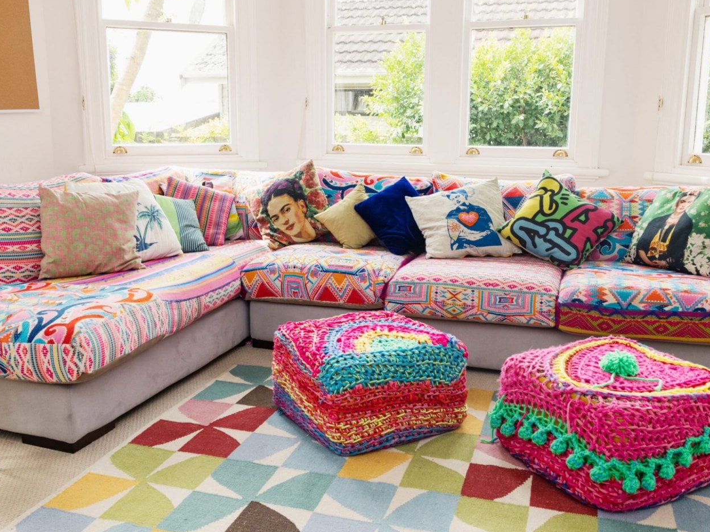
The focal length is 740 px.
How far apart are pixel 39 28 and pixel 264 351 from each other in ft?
8.06

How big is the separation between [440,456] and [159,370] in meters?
1.18

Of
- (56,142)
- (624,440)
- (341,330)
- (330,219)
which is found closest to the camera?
(624,440)

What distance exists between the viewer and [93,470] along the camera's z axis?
8.05ft

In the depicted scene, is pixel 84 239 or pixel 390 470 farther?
pixel 84 239

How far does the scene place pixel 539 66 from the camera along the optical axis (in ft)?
14.9

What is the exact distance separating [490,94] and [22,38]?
2837mm

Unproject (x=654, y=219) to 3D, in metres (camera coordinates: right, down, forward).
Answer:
(1.40, -0.22, 3.47)

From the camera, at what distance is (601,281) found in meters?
3.15

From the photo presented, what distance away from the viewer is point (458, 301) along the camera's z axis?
325cm

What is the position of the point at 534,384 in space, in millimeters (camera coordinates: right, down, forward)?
(577, 383, 2399)

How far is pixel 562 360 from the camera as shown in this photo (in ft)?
8.20

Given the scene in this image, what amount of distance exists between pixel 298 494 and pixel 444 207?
184 centimetres

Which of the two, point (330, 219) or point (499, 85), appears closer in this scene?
point (330, 219)

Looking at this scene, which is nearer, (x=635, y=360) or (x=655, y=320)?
(x=635, y=360)

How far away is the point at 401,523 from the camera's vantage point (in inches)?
85.3

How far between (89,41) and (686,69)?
3.53 metres

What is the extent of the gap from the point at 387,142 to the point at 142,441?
9.36 ft

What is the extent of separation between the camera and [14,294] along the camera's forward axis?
112 inches

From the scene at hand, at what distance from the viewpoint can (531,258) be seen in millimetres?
3657

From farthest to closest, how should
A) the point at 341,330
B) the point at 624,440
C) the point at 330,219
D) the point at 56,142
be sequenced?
the point at 56,142 → the point at 330,219 → the point at 341,330 → the point at 624,440

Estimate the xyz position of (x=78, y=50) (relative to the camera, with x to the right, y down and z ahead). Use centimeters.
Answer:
(-172, -134, 451)

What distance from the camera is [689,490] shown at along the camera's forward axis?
7.63 ft
